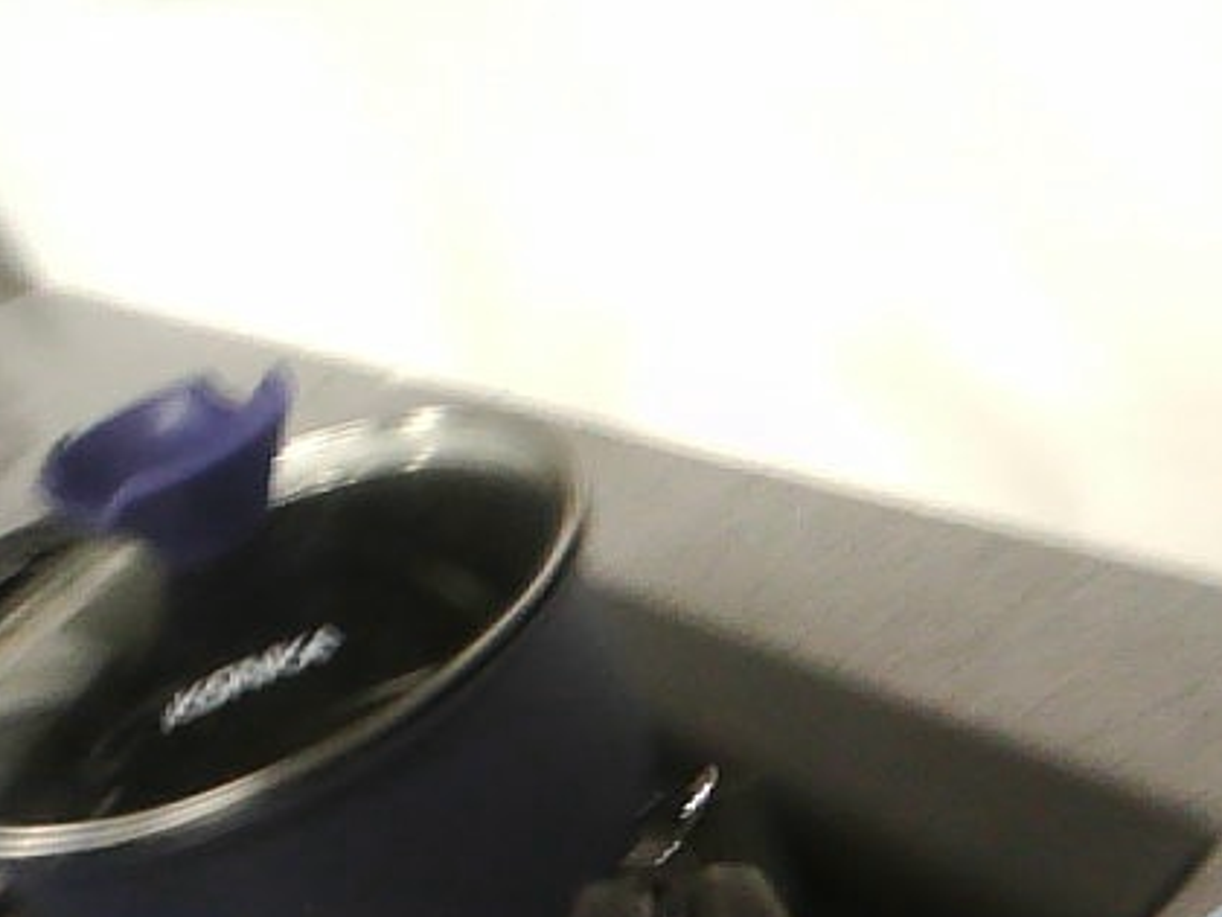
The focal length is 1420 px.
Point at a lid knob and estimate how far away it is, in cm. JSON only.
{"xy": [170, 470], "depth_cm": 31.7}
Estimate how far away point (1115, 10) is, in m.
0.400
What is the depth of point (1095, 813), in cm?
40.7
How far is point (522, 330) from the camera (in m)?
0.744
